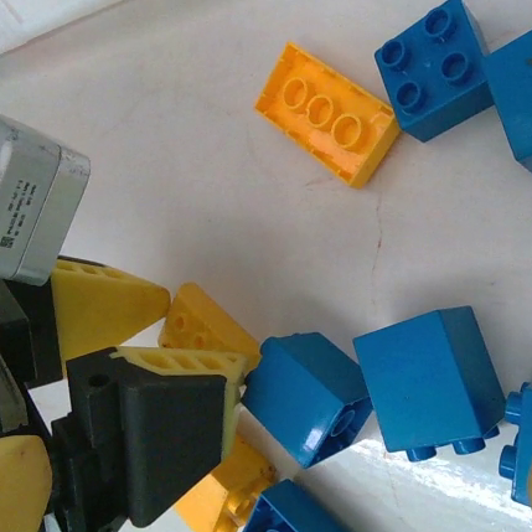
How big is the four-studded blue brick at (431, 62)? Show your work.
Physical span ≈ 3.5 cm
Opposite edges: (412, 26), (463, 120)
Span in the image = √((463 − 412)² + (120 − 26)²) = 107 px
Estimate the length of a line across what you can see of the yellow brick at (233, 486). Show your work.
Physical span ≈ 4.3 cm
Opposite edges: (194, 531), (262, 456)
Span in the image = √((262 − 194)² + (531 − 456)²) = 101 px
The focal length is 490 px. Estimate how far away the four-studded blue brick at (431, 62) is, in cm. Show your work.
Distance = focal length × physical span / span in the image = 490 × 3.5 / 107 = 16.0 cm
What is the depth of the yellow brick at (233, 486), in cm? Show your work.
Distance = focal length × physical span / span in the image = 490 × 4.3 / 101 = 20.9 cm
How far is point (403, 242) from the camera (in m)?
0.18
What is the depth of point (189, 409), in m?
0.16
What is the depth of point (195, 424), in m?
0.16
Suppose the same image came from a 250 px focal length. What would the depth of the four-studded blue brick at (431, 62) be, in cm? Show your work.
Distance = focal length × physical span / span in the image = 250 × 3.5 / 107 = 8.2 cm
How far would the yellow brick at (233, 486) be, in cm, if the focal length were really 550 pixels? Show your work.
Distance = focal length × physical span / span in the image = 550 × 4.3 / 101 = 23.4 cm
